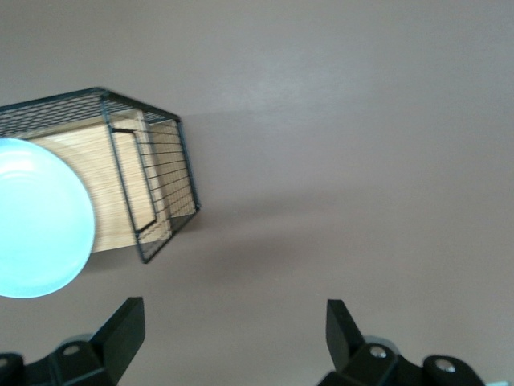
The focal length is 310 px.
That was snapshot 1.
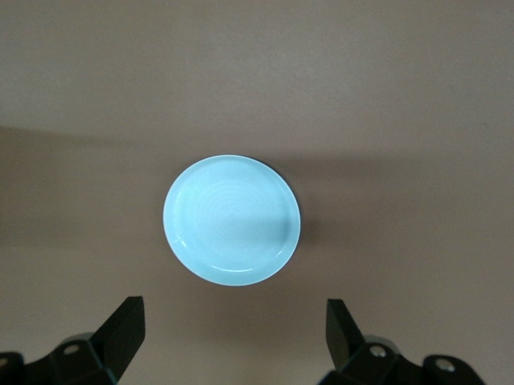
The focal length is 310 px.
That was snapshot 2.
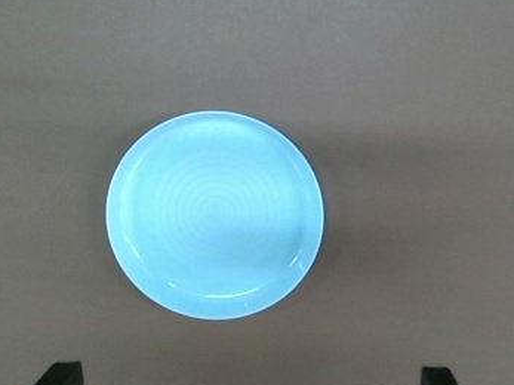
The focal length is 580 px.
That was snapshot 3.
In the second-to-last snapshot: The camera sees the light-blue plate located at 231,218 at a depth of 43 cm.
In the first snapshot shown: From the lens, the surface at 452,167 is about 51 cm away.
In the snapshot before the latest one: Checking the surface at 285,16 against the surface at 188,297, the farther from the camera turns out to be the surface at 188,297.
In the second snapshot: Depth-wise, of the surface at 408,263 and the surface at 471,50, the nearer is the surface at 471,50.
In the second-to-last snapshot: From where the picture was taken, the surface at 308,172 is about 40 cm away.
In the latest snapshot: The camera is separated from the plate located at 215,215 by 51 cm.
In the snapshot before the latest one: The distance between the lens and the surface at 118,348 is 12 cm.
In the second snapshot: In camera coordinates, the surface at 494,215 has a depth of 40 cm.
